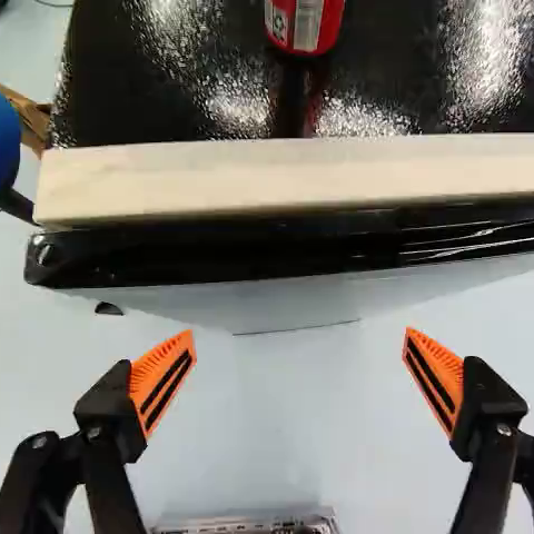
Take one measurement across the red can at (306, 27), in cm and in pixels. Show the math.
Actual size ≈ 5.6 cm
Edges: (266, 27), (339, 27)
Apparent size = 339 - 266 = 73 px
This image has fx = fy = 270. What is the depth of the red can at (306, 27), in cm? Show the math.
Distance = focal length × actual size / apparent size = 270 × 5.6 / 73 = 20.7 cm
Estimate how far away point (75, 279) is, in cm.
15.8
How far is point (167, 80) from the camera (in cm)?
19.4
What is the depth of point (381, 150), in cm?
19.1
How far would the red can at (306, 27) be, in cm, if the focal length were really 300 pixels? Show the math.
Distance = focal length × actual size / apparent size = 300 × 5.6 / 73 = 23.0 cm
